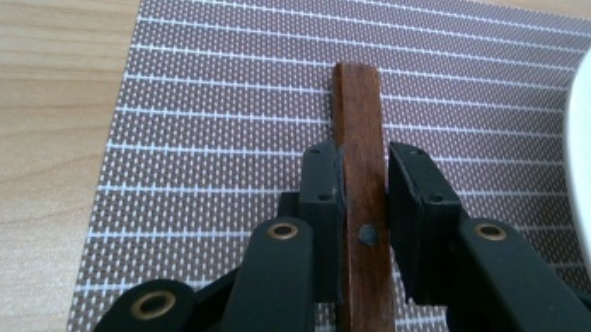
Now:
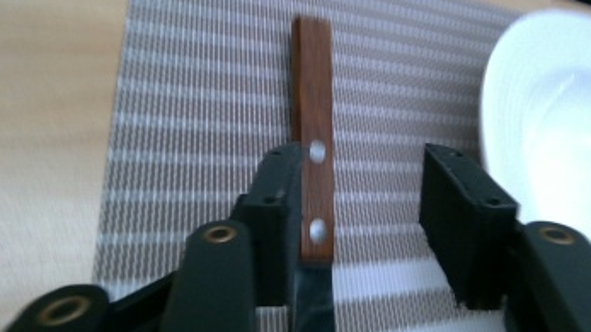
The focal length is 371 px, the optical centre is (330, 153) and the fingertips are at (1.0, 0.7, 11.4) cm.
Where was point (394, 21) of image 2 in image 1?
[449, 50]
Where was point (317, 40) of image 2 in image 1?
[362, 86]
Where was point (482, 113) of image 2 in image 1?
[569, 151]
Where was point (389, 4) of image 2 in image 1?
[441, 30]
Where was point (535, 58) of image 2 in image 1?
out of view
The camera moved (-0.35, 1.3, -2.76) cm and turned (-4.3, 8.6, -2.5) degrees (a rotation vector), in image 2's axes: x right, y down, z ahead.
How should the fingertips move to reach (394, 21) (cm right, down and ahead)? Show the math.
Match in image 1: (449, 50)
Lens distortion: small
With the camera's turn undone = (449, 50) rotated by (4.3, -8.6, 2.5) degrees = (397, 28)
Shift in y = 28 - 21 = 7 px, too small to triangulate
Depth ≈ 19.4 cm
Right of the camera = (x - centre x) × depth / focal length = (394 - 330) × 19.4 / 371 = 3.3 cm
Down from the camera = (y - centre y) × depth / focal length = (21 - 153) × 19.4 / 371 = -6.9 cm
Offset = (right, down, depth) - fingertips = (3.3, -6.9, 19.4) - (1.0, 0.7, 11.4) = (2.3, -7.6, 8.0) cm
Is that point where the fingertips would close? no
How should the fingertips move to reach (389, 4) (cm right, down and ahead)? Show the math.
Match in image 1: (441, 30)
Lens distortion: small
With the camera's turn undone = (441, 30) rotated by (4.3, -8.6, 2.5) degrees = (390, 7)
Shift in y = 7 - 4 = 3 px, too small to triangulate
Depth ≈ 19.8 cm
Right of the camera = (x - centre x) × depth / focal length = (389 - 330) × 19.8 / 371 = 3.1 cm
Down from the camera = (y - centre y) × depth / focal length = (4 - 153) × 19.8 / 371 = -8.0 cm
Offset = (right, down, depth) - fingertips = (3.1, -8.0, 19.8) - (1.0, 0.7, 11.4) = (2.1, -8.7, 8.4) cm
Is that point where the fingertips would close? no
